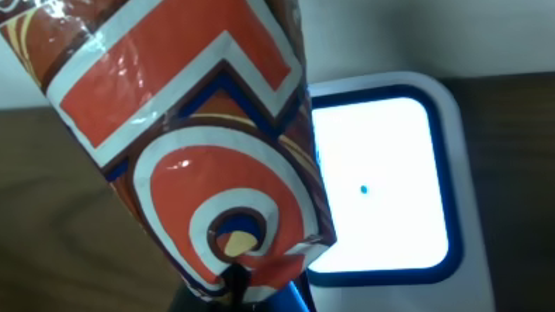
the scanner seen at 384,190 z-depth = 209 mm.
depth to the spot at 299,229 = 74 mm.
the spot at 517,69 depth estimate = 299 mm.
